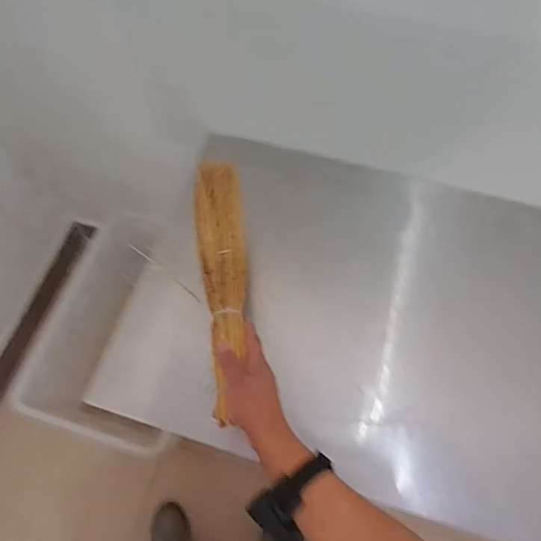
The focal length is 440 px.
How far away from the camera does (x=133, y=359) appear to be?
0.776m

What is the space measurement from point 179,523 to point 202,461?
18.0cm

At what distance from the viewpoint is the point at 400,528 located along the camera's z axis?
1.365ft

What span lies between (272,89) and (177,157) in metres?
0.333

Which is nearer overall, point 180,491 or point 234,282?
point 234,282

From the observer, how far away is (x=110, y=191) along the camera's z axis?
50.16 inches

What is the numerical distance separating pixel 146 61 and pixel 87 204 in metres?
0.436

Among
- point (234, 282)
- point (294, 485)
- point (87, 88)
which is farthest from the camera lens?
point (87, 88)

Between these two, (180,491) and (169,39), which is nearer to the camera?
(169,39)

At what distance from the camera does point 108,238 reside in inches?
52.11

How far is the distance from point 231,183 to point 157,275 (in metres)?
0.237

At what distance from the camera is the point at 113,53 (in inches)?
44.20

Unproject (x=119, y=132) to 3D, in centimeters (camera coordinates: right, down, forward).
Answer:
(-41.8, -38.1, 121.3)

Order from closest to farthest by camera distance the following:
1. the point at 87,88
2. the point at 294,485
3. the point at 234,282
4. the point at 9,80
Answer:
the point at 294,485
the point at 234,282
the point at 9,80
the point at 87,88

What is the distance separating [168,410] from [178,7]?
0.959 m

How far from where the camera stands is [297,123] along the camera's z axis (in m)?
1.260

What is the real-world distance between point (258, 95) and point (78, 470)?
127.6 cm

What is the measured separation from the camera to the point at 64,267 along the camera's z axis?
1.607 meters

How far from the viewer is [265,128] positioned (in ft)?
4.225

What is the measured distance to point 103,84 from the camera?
1.147m

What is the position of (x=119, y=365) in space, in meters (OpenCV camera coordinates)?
(-0.262, 0.165, 0.763)

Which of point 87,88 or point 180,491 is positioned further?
point 180,491

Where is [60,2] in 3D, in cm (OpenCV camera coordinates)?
(-48.4, -61.7, 101.2)
